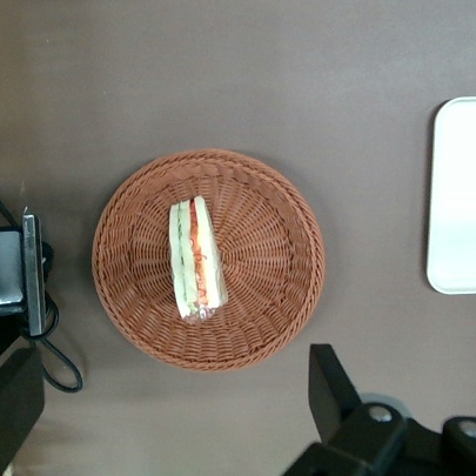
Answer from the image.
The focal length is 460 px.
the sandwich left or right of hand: left
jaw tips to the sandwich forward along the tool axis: 36.4 centimeters
